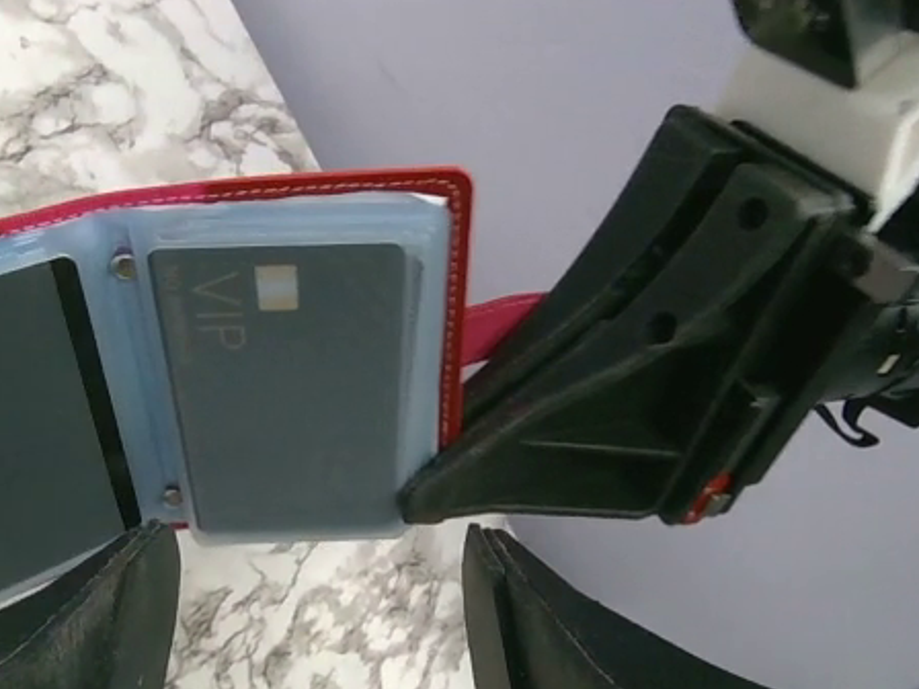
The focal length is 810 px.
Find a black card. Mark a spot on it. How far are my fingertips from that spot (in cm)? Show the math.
Where the fingertips would meet: pixel (319, 546), depth ~ 14.9 cm
Black card: pixel (288, 347), depth ~ 18.2 cm
Ahead = object depth - fingertip depth = 18.2 - 14.9 = 3.3 cm
Right of the fingertips ~ -0.8 cm
Down from the fingertips ~ -4.1 cm
Distance = sqrt(ahead**2 + right**2 + down**2) = sqrt(3.3**2 + (-0.8)**2 + (-4.1)**2) = 5.3 cm
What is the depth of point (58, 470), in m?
0.19
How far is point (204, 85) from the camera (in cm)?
57.4
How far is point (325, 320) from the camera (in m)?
0.18
